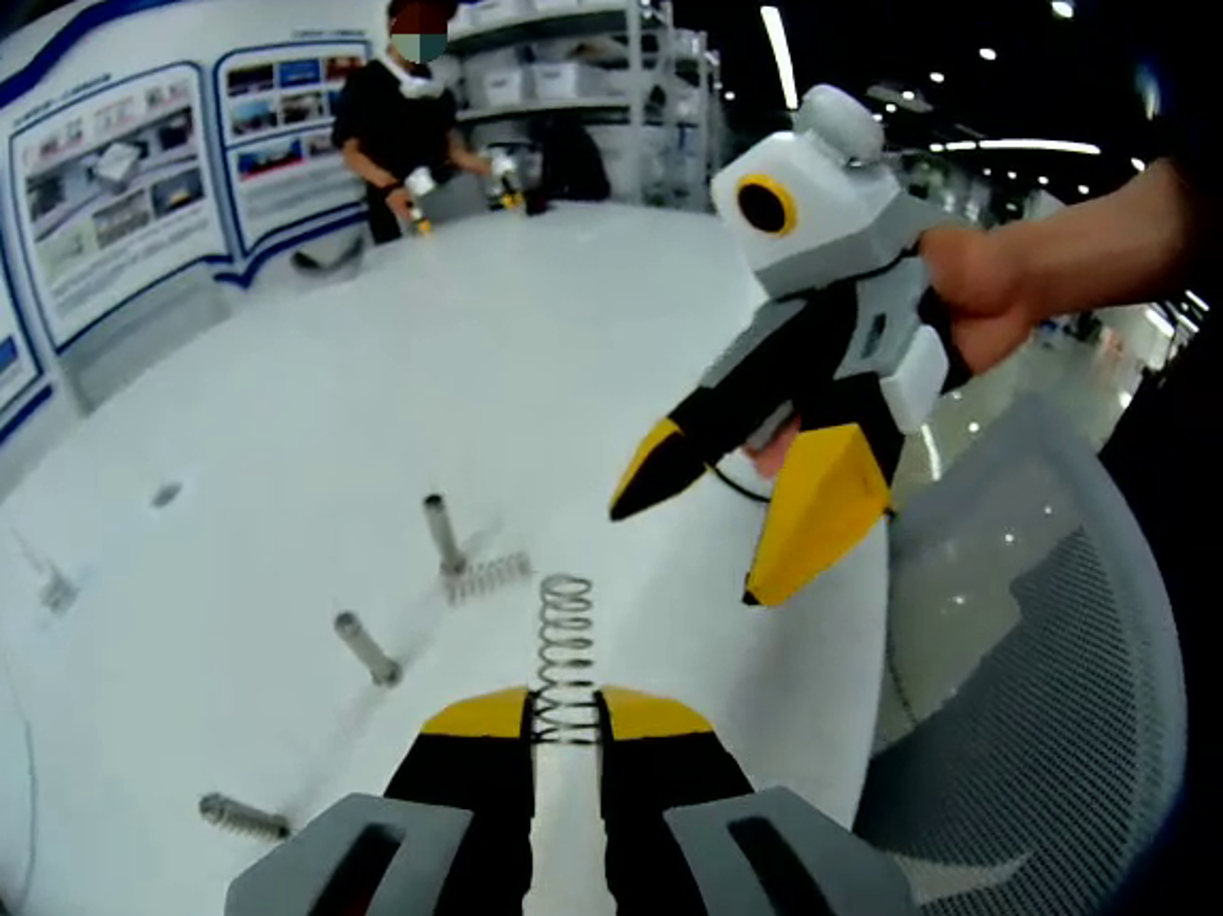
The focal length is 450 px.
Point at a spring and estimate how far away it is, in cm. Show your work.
Position in the image: (510, 569)
Edges: (445, 591), (529, 561)
Apparent size = √((529 − 445)² + (591 − 561)²) = 89 px
Physical size ≈ 5.4 cm
Depth = focal length × physical size ÷ apparent size = 450 × 5.4 ÷ 89 = 27.3 cm
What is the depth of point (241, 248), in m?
1.541
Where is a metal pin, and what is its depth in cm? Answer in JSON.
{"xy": [382, 665], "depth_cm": 20.2}
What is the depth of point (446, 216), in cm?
128.1
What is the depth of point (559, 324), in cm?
53.9
